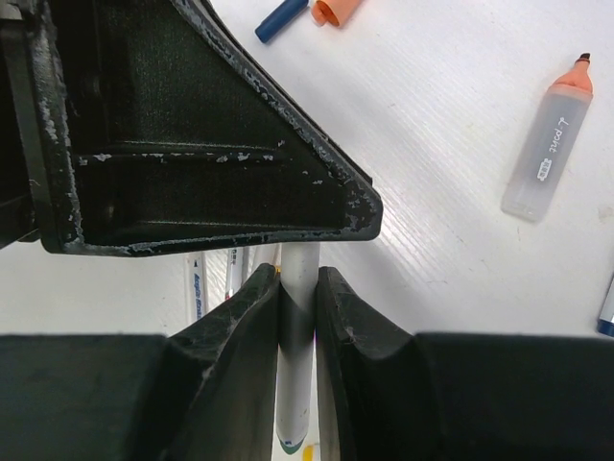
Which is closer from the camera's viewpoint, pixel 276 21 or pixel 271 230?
pixel 271 230

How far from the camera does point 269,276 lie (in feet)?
0.412

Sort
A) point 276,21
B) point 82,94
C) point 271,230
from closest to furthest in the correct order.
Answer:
1. point 82,94
2. point 271,230
3. point 276,21

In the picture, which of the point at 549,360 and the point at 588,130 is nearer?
the point at 549,360

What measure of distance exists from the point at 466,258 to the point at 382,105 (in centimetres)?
11.2

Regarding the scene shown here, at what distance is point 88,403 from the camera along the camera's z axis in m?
0.030

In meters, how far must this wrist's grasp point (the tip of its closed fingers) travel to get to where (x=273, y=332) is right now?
0.038

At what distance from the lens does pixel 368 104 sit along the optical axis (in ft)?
0.818

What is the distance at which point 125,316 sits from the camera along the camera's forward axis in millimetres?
268

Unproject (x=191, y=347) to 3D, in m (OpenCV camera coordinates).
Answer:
(-0.021, 0.022, 0.070)

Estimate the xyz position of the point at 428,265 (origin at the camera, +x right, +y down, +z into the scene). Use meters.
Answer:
(0.077, 0.024, 0.233)

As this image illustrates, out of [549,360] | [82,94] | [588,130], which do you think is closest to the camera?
[549,360]

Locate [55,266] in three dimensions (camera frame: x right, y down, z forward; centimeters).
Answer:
(-18.9, 2.9, 28.2)

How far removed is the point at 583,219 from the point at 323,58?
7.55 inches

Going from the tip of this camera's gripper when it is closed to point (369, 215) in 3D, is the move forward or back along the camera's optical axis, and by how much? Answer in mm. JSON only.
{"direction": "back", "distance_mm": 42}

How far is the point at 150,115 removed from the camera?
0.298ft

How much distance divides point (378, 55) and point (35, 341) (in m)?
0.262

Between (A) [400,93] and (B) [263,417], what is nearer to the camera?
(B) [263,417]

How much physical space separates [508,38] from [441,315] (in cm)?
17.9

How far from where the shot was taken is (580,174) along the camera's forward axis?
22.2cm

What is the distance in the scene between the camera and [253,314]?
92 mm

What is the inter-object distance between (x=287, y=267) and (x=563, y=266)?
18.2 cm

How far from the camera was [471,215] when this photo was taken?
231mm

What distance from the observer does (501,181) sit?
0.754 ft

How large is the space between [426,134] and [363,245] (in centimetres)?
8.2

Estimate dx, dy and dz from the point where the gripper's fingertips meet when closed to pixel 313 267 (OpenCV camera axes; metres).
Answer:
(0.006, -0.005, -0.019)

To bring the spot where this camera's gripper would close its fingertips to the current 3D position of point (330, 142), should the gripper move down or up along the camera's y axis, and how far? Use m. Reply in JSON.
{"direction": "up", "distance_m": 0.042}
